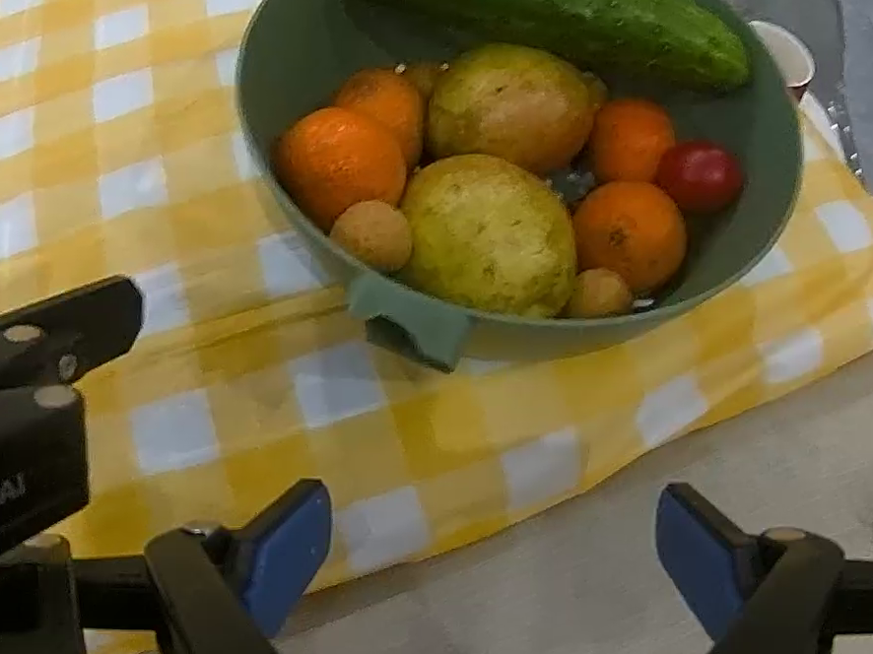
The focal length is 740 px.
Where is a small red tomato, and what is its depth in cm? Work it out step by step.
Pixel: (701, 174)
Endpoints: (672, 146), (727, 204)
Apparent size = √((727 - 672)² + (204 - 146)²) = 80 px
Actual size ≈ 3.1 cm
Distance from the camera = focal length × actual size / apparent size = 740 × 3.1 / 80 = 28.7 cm
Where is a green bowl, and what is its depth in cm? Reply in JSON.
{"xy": [311, 32], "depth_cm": 26.6}
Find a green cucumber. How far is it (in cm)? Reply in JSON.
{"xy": [580, 10], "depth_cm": 25.1}
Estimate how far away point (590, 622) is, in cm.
26.5
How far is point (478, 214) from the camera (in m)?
0.231
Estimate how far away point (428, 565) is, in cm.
26.7
